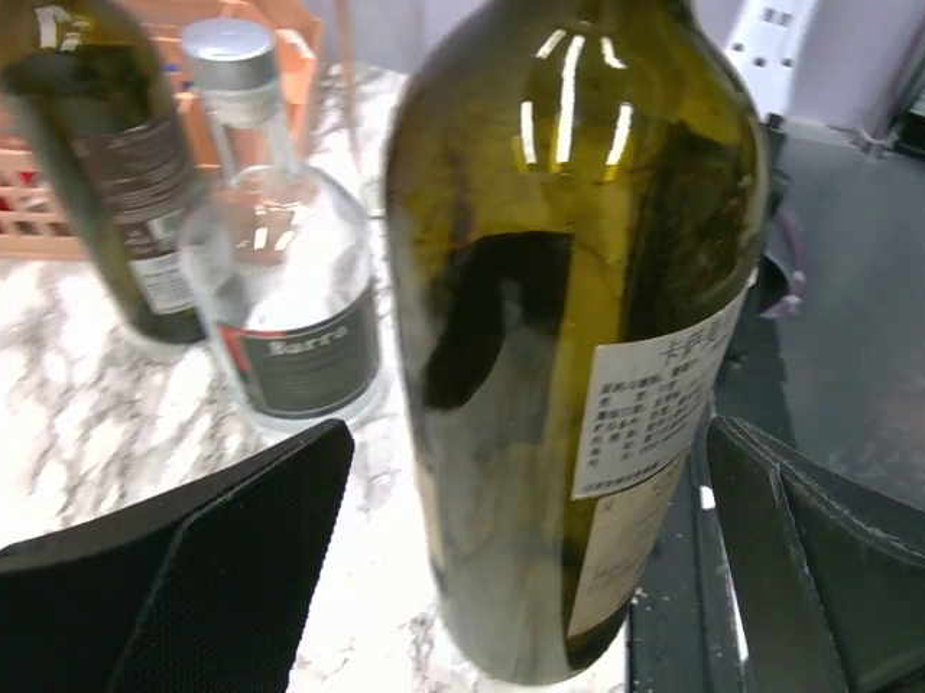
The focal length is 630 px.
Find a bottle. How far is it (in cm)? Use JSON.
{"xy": [580, 166], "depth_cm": 8.7}
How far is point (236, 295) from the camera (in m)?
0.29
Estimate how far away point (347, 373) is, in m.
0.35
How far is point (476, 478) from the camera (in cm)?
13.1
